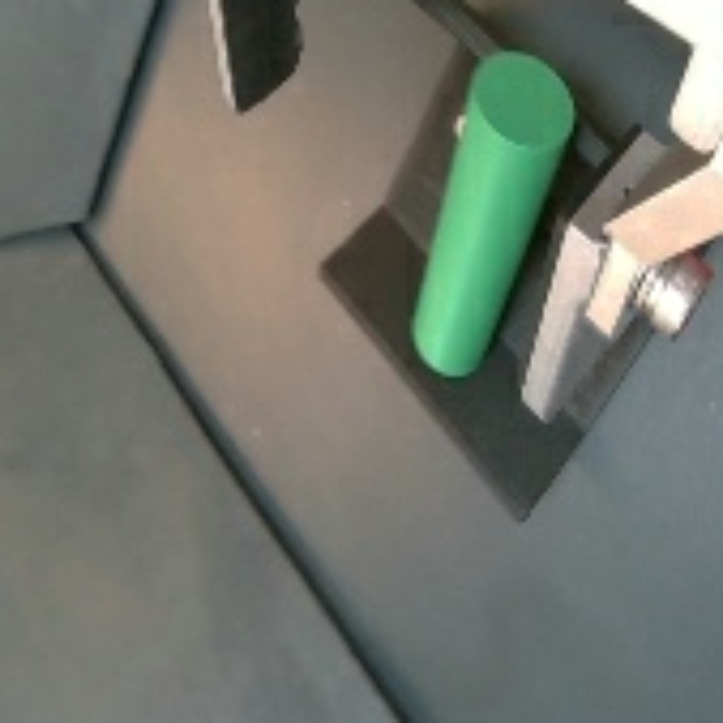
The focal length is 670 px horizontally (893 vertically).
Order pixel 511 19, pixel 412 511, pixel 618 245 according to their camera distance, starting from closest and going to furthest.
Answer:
pixel 618 245 < pixel 511 19 < pixel 412 511

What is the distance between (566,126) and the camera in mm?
201

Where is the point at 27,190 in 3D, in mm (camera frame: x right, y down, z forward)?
(-210, -81, 416)

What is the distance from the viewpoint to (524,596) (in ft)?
1.005

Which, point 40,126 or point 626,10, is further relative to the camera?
point 40,126

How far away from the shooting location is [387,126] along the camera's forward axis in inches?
12.41

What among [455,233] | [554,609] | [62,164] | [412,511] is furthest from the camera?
[62,164]

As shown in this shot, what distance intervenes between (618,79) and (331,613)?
0.244m

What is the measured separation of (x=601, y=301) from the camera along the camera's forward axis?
0.112 metres

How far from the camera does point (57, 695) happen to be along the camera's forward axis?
1.127ft

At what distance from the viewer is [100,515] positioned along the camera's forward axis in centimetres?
37.3

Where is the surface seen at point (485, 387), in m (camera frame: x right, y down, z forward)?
(0.052, 0.008, 0.282)

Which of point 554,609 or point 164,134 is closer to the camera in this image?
point 554,609

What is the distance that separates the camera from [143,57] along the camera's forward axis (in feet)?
1.288

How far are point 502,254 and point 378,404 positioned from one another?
0.121 metres

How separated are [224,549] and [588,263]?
29.3 cm

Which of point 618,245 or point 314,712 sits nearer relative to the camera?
point 618,245

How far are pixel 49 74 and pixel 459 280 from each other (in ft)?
0.925

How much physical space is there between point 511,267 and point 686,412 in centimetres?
8.8

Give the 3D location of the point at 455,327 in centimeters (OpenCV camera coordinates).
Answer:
(3.6, -1.0, 25.8)

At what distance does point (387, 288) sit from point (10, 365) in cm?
25.2

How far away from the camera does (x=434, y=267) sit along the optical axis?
25.3 cm

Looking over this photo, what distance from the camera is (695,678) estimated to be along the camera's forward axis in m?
0.271
